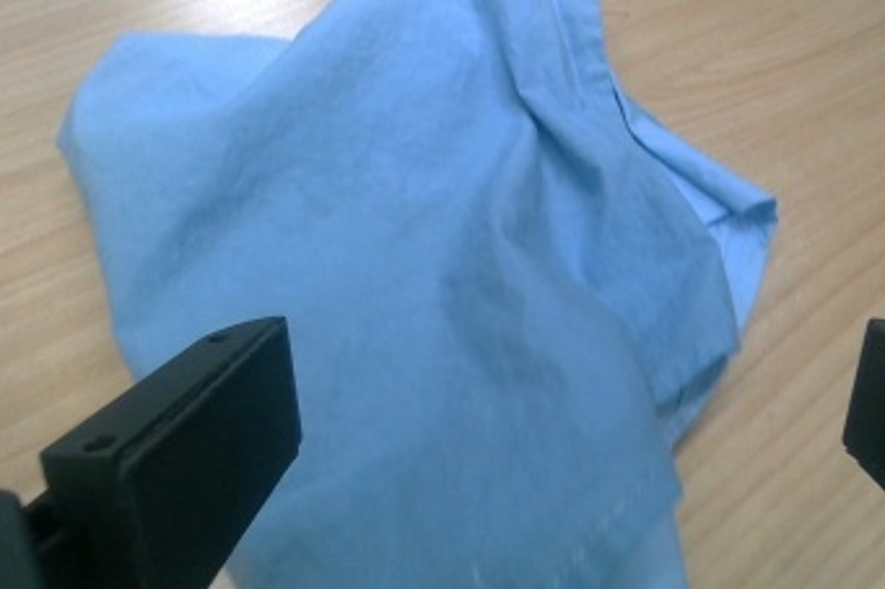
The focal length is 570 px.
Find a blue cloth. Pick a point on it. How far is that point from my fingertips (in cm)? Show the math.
Where the fingertips would meet: at (567, 349), depth ≈ 11.4 cm
Blue cloth: at (465, 297), depth ≈ 16.1 cm
Forward = object depth − fingertip depth = 16.1 − 11.4 = 4.7 cm
Right of the fingertips ≈ -2.5 cm
Down from the fingertips ≈ -1.2 cm
Total distance = √(forward² + right² + down²) = √(4.7² + (-2.5)² + (-1.2)²) = 5.5 cm
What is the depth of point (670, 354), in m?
0.17
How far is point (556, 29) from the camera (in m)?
0.21
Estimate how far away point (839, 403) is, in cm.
18.0
